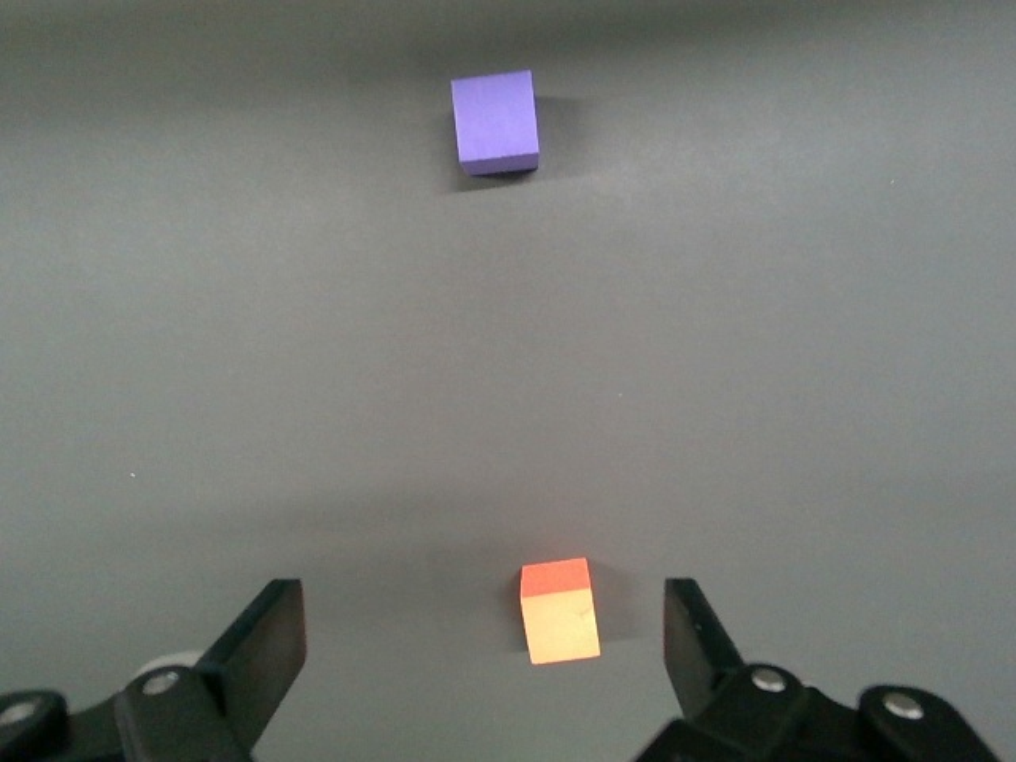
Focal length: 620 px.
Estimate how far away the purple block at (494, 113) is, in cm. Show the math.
Real size ≈ 7.2 cm
Opposite edges: (490, 76), (501, 172)
Size in pixels = √((501 - 490)² + (172 - 76)²) = 97 px
Distance from the camera = focal length · real size / size in pixels = 620 · 7.2 / 97 = 46.0 cm
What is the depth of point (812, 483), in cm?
56.1
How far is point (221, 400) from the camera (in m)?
0.569
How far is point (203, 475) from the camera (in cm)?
58.0
